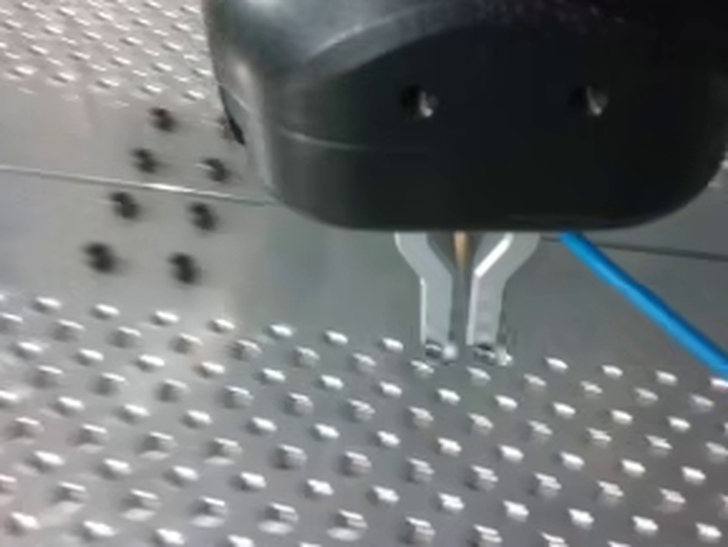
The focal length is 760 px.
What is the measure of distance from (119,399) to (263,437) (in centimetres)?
4.8

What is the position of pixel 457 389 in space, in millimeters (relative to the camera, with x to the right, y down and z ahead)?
(32, 40, 262)

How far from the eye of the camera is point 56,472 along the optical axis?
23.0cm

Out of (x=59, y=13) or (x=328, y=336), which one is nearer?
(x=328, y=336)

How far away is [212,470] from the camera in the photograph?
0.234 m

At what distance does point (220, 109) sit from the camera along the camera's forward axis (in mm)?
365

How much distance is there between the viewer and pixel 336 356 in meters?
0.268

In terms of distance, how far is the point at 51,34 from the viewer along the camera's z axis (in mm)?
400

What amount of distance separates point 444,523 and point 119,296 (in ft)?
0.460

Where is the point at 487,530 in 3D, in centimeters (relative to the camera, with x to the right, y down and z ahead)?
(3.7, 7.7, 22.6)

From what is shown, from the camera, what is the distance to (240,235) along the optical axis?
0.307m

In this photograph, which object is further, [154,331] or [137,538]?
[154,331]

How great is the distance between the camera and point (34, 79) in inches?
14.54

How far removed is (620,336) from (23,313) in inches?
8.46

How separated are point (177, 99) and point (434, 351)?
7.26 inches

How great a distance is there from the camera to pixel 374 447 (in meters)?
0.243

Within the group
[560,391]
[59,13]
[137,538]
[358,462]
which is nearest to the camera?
[137,538]

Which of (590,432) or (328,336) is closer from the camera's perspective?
(590,432)

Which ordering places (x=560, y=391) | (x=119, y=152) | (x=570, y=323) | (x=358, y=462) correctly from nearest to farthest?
(x=358, y=462), (x=560, y=391), (x=570, y=323), (x=119, y=152)

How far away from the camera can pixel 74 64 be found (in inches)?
15.02

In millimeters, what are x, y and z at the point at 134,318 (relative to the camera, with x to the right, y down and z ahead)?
(-80, 16, 273)

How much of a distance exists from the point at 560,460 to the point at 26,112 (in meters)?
0.272

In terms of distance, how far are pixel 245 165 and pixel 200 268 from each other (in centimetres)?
6.5
